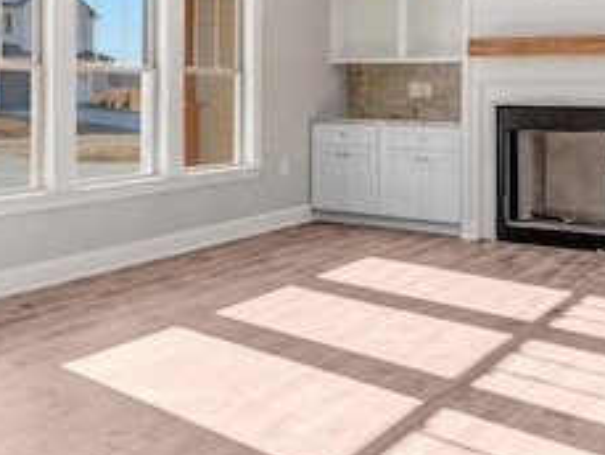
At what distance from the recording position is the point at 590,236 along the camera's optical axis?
5657 millimetres

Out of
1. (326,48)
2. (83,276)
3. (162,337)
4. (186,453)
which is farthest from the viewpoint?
(326,48)

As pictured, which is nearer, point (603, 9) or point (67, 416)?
point (67, 416)

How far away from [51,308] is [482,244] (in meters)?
3.11

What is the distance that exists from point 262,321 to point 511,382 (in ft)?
4.44

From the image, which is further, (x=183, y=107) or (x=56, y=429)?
(x=183, y=107)

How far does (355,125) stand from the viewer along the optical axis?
265 inches

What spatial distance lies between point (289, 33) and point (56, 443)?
14.6 feet

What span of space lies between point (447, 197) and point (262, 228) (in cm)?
151

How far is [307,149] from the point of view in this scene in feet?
22.9

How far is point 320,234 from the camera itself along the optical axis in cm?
652

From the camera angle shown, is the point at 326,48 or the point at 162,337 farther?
the point at 326,48

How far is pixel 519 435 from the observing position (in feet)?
9.28

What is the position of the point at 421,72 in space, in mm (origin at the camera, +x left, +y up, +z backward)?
(-1077, 1402, -7036)

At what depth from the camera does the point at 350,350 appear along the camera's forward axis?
3709mm

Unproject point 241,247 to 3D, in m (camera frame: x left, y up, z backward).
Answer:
(0.43, -0.12, -5.99)

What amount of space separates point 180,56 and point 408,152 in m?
2.03

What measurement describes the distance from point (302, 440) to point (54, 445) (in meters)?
0.82

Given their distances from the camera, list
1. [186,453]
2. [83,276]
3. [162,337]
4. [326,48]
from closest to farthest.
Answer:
[186,453] → [162,337] → [83,276] → [326,48]

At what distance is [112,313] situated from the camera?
4.34 metres

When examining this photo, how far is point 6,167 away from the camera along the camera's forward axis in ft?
17.5

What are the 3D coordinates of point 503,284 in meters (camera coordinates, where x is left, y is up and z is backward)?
(-1.21, -0.32, -4.85)

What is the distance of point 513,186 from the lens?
5978 millimetres
